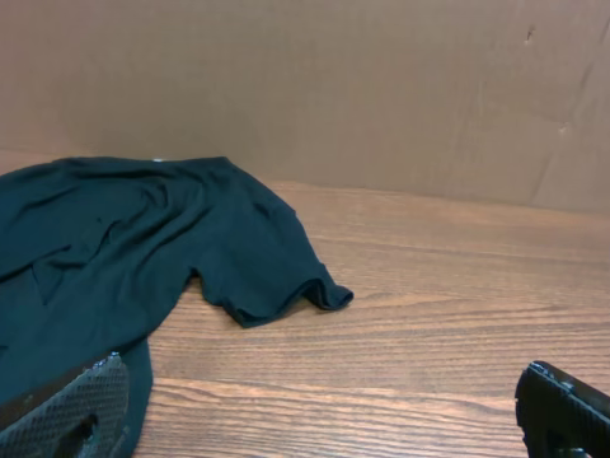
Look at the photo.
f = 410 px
Looking down the gripper's axis, how far ahead of the tips is the dark fabric at column 62, row 252? A rough figure will do.
25 cm

I need to center on the dark fabric at column 62, row 252. Shift left or right?
Left

